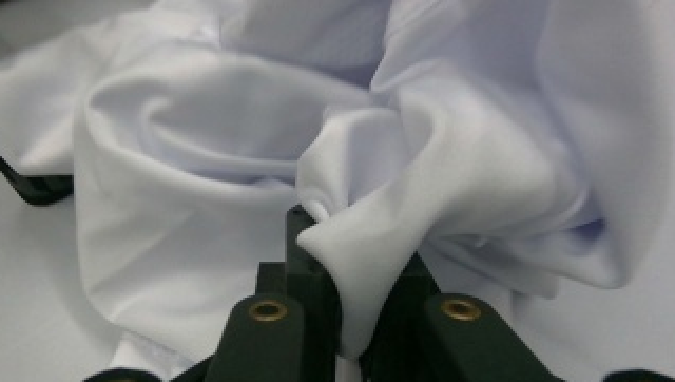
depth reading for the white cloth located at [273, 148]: 12.3 cm
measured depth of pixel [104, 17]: 23.1 cm
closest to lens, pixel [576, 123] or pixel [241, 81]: Pixel [576, 123]
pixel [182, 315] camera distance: 10.9 cm
